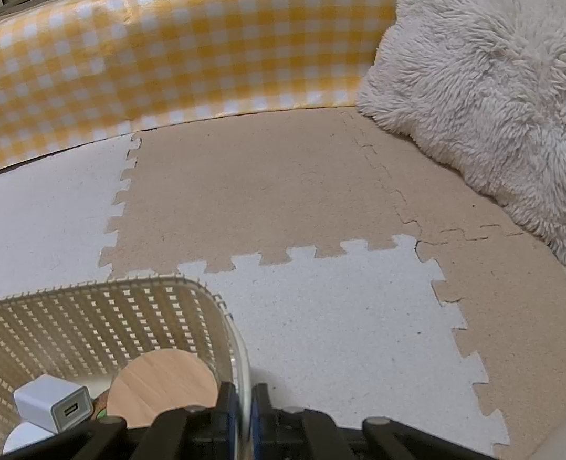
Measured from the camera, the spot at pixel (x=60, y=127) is 49.9 cm away.
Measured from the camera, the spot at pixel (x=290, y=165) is 44.1 cm away.
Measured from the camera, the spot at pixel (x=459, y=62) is 35.0 cm away.
